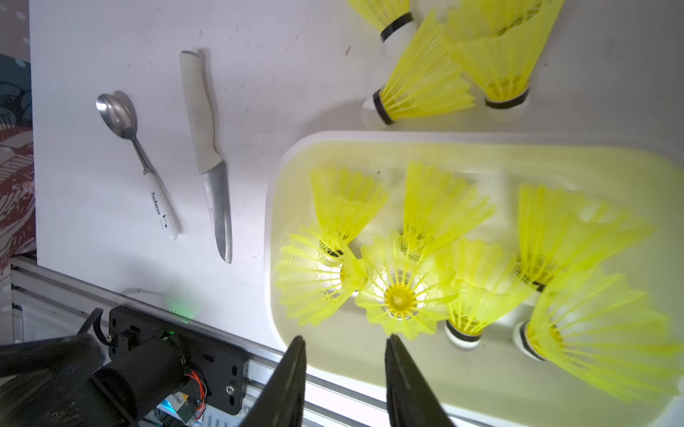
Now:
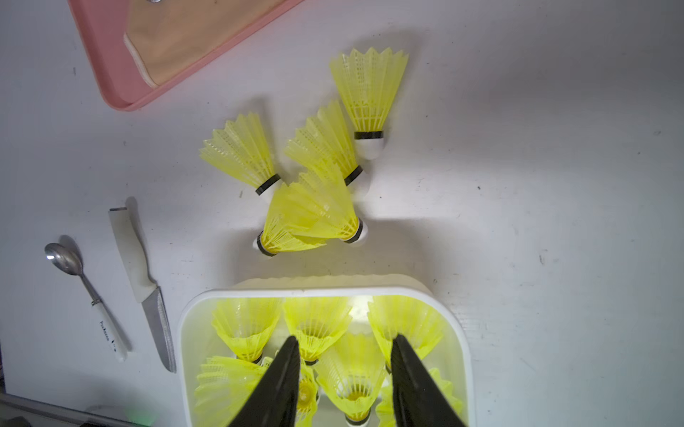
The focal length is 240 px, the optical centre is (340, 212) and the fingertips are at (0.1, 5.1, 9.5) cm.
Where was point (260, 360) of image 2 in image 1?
[352, 245]
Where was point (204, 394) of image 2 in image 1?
[287, 271]
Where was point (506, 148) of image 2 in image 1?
out of view
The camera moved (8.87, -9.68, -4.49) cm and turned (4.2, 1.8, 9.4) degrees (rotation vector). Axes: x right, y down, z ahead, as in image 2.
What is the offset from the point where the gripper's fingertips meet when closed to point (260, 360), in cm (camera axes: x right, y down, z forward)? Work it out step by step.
Match in image 1: (352, 245)
Lens distortion: small, but non-square pixels can throw off triangulation
Estimated depth ≈ 25.0 cm
Right of the camera ≈ -8.3 cm
Down from the camera ≈ 14.4 cm
Offset = (right, down, depth) − fingertips = (-8.3, 14.4, 25.0) − (0.1, 5.1, 9.5) = (-8.4, 9.3, 15.5) cm
Between the fingers? no
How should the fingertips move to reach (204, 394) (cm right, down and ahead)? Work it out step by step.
Match in image 1: (287, 271)
Lens distortion: small, but non-square pixels can throw off triangulation
Estimated depth ≈ 22.1 cm
Right of the camera ≈ -12.5 cm
Down from the camera ≈ 15.7 cm
Offset = (right, down, depth) − fingertips = (-12.5, 15.7, 22.1) − (0.1, 5.1, 9.5) = (-12.6, 10.6, 12.6) cm
Between the fingers? no
